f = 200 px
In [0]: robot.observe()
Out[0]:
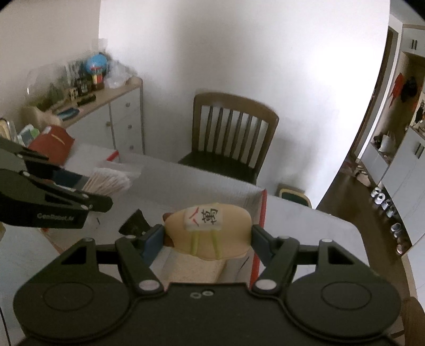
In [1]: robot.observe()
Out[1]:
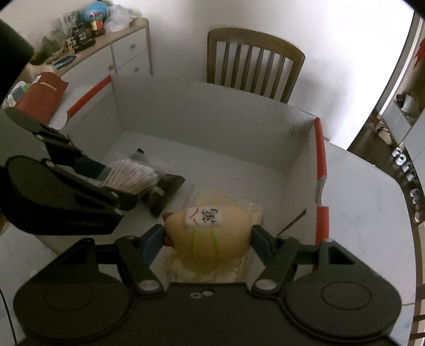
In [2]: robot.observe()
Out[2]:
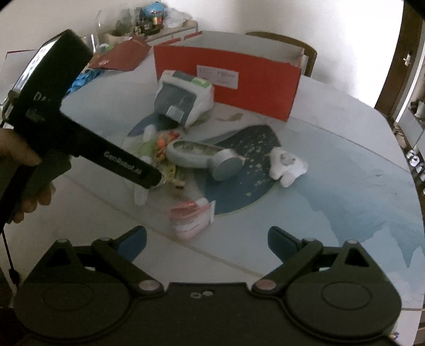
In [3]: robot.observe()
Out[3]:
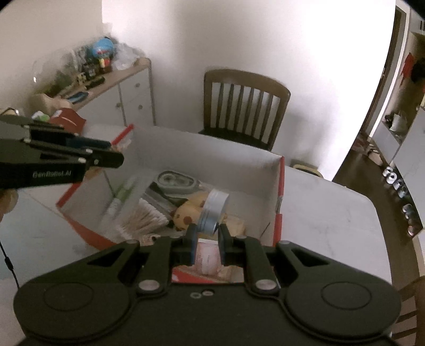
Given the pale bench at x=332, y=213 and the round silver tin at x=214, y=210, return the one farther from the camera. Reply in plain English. Seen from the camera, of the pale bench at x=332, y=213 and the round silver tin at x=214, y=210 the further one is the pale bench.
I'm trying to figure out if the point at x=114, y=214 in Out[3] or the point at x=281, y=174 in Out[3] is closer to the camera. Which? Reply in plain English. Of the point at x=114, y=214 in Out[3] and the point at x=281, y=174 in Out[3], the one in front from the camera's view is the point at x=281, y=174 in Out[3].
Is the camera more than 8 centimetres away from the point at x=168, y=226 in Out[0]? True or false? true
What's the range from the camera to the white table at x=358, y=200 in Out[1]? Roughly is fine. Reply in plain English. From the lens, the white table at x=358, y=200 in Out[1] is about 26 centimetres away.
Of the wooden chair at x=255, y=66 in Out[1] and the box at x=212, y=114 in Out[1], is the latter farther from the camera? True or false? false
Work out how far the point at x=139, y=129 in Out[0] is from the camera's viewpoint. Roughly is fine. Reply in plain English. The point at x=139, y=129 in Out[0] has a depth from the camera of 116 centimetres.
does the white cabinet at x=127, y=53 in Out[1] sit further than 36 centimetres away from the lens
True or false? true
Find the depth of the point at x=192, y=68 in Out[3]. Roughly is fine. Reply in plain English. The point at x=192, y=68 in Out[3] sits 95 centimetres from the camera.
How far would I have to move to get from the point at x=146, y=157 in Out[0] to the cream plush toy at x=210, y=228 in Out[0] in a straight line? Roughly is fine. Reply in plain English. From the point at x=146, y=157 in Out[0] to the cream plush toy at x=210, y=228 in Out[0] it is 24 centimetres.
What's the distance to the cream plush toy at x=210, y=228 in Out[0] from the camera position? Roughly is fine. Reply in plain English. Seen from the camera, the cream plush toy at x=210, y=228 in Out[0] lies at a depth of 13 centimetres.
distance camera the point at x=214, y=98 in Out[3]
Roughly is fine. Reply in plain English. The distance between the lens and the point at x=214, y=98 in Out[3] is 104 centimetres.
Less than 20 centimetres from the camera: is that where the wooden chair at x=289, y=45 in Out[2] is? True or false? false
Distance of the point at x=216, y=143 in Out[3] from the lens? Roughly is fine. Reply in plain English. The range from the camera to the point at x=216, y=143 in Out[3] is 32 centimetres.
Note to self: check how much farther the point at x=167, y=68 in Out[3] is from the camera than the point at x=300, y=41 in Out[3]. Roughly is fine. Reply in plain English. Relative to the camera, the point at x=167, y=68 in Out[3] is deeper than the point at x=300, y=41 in Out[3] by 29 centimetres.
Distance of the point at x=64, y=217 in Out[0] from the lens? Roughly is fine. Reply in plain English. The range from the camera to the point at x=64, y=217 in Out[0] is 11 centimetres.
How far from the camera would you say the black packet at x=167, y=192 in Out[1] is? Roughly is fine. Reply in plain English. The estimated depth of the black packet at x=167, y=192 in Out[1] from the camera is 23 centimetres.
